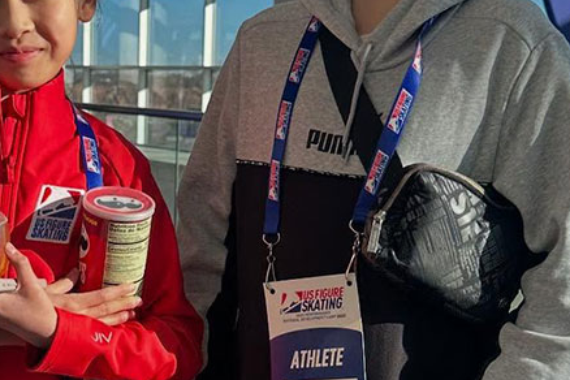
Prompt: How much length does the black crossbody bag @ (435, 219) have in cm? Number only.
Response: 39

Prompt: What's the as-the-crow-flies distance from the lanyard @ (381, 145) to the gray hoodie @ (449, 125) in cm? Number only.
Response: 8

